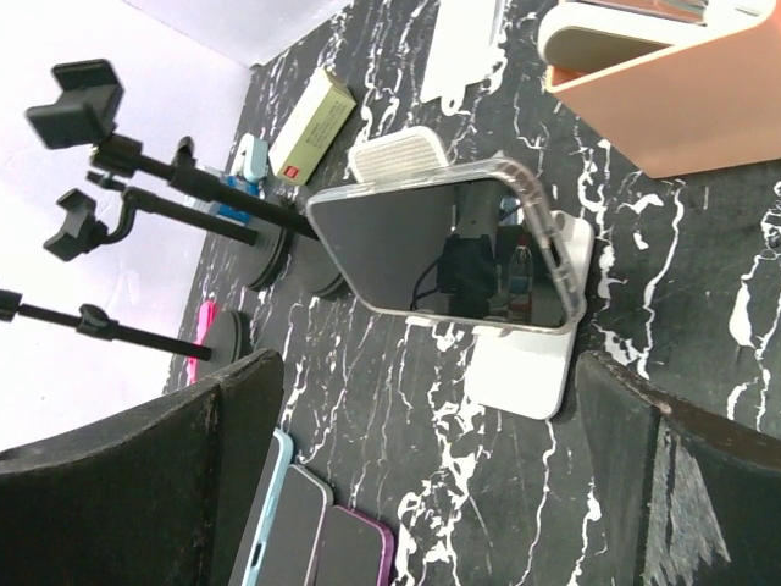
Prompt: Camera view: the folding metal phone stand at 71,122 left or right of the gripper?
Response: Left.

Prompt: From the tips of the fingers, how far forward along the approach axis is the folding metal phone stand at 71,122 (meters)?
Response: 0.199 meters.

